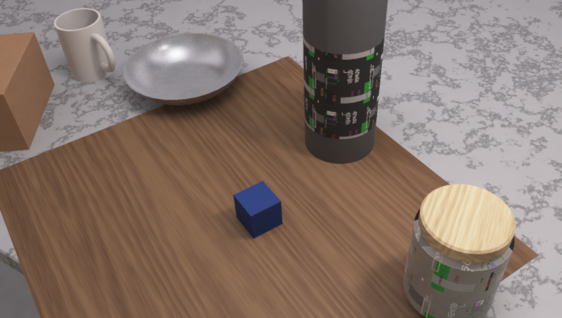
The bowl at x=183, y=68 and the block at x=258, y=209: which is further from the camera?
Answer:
The bowl
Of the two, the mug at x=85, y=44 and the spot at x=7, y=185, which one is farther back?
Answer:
The mug at x=85, y=44
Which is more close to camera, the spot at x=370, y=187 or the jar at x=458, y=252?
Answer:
The jar at x=458, y=252
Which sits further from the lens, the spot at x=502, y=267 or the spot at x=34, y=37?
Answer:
The spot at x=34, y=37
